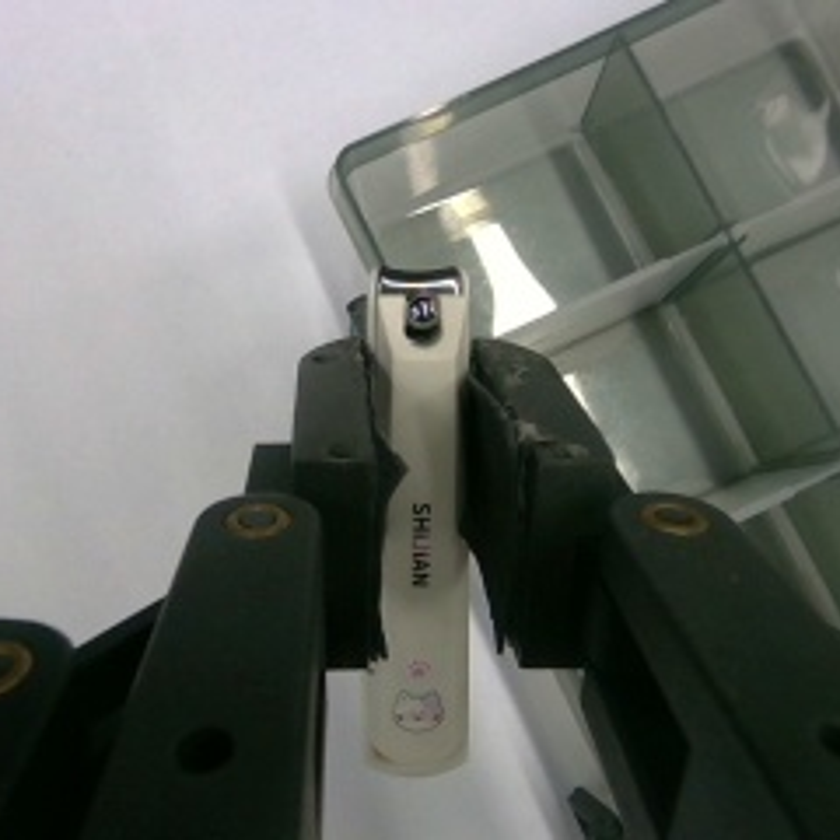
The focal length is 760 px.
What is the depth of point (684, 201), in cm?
15.6
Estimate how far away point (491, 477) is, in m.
0.09
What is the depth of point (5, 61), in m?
0.21
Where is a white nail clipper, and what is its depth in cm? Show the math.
Location: (418, 302)
Edge pixels: (416, 274), (416, 771)
Apparent size = 771 - 274 = 497 px
True size ~ 6.5 cm
Depth = focal length * true size / apparent size = 760 * 6.5 / 497 = 9.9 cm
